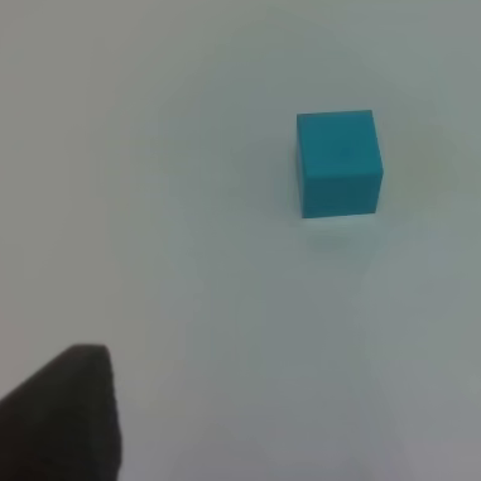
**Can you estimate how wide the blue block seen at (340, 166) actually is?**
Roughly 41 millimeters.

